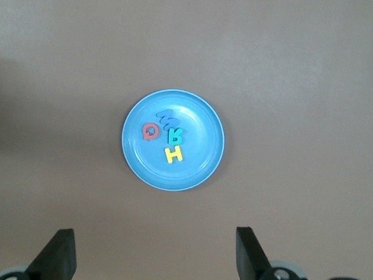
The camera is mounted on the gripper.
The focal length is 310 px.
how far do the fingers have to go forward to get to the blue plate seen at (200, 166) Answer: 0.438 m
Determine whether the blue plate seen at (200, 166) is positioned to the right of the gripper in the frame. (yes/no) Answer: yes
